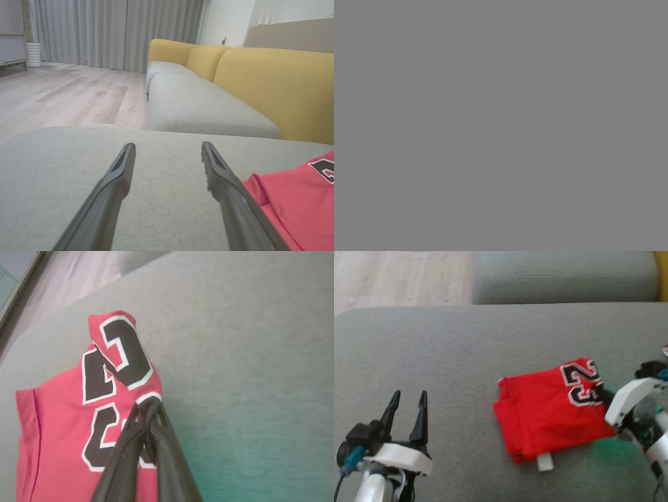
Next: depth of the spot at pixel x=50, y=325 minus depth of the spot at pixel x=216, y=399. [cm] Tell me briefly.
Roughly 22.9 cm farther from the camera.
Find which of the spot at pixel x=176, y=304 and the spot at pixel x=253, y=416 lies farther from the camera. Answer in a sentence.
It's the spot at pixel x=176, y=304.
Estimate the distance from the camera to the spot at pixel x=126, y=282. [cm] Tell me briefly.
30.9 cm from the camera.
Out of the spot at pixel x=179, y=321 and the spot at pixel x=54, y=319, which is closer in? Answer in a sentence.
I'd say the spot at pixel x=179, y=321.
